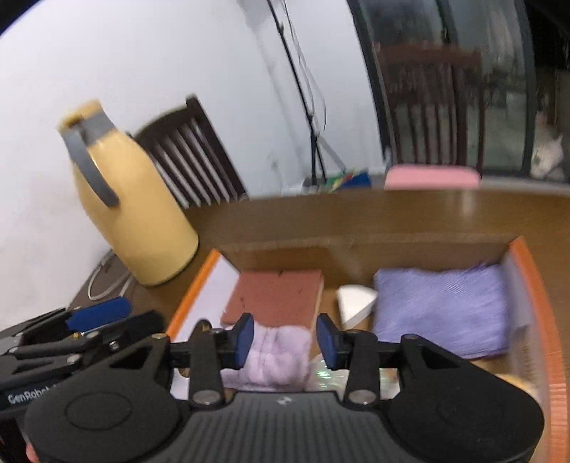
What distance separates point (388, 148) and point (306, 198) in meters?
1.478

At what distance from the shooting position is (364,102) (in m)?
1.384

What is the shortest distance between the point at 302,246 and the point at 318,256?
0.019 meters

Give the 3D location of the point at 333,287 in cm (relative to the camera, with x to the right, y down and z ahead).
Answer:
(5.1, 3.3, 28.3)

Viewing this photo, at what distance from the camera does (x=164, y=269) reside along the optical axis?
39.2cm

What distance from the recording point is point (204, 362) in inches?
2.91

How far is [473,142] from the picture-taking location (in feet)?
4.564

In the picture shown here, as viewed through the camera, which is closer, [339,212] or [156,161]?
[339,212]

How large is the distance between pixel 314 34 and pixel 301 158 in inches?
35.11

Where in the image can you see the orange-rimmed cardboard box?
[542, 321]

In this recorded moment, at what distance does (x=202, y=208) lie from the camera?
55.7 cm

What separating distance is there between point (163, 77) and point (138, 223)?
2.369ft

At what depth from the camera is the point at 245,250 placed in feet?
0.956

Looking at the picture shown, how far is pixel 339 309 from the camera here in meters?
0.263

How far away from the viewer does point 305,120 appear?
156.8 centimetres

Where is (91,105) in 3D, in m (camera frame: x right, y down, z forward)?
(-0.272, -0.212, 0.248)

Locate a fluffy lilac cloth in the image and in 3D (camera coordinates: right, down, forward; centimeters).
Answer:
[276,358], at (-0.8, 8.6, 21.4)

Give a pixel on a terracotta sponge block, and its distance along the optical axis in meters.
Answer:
(281, 292), 0.274 meters

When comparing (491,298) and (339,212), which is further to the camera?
(339,212)

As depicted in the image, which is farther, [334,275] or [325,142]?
[325,142]
